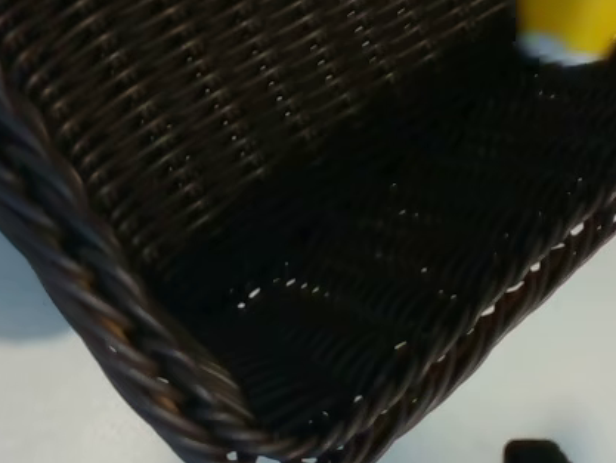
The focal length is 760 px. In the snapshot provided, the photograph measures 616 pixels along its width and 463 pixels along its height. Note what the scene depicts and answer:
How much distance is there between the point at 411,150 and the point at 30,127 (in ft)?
0.335

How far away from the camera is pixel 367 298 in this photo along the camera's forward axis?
5.98 inches

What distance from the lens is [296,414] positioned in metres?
0.128

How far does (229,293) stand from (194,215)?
1.9 centimetres

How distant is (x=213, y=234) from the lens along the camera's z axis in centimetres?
16.5

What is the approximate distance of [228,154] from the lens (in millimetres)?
165

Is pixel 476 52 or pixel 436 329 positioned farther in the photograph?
pixel 476 52

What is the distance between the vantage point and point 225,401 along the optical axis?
0.396 ft

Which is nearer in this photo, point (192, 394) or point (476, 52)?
point (192, 394)

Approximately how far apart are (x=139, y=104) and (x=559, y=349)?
178 millimetres

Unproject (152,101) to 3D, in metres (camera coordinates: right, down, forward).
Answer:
(-0.031, -0.026, 0.156)

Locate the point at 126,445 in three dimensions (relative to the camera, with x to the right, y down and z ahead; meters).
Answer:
(-0.043, 0.051, 0.185)

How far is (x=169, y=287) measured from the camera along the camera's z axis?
16.1 cm

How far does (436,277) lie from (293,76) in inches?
2.22

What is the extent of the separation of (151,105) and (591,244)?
92mm

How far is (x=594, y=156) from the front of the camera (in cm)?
16.0

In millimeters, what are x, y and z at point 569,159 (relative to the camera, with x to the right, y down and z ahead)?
(57, -16, 162)

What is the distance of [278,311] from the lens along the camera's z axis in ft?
0.523

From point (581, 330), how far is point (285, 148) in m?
0.153

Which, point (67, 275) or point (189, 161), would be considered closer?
point (67, 275)

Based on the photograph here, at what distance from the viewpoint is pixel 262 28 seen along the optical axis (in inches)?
6.53
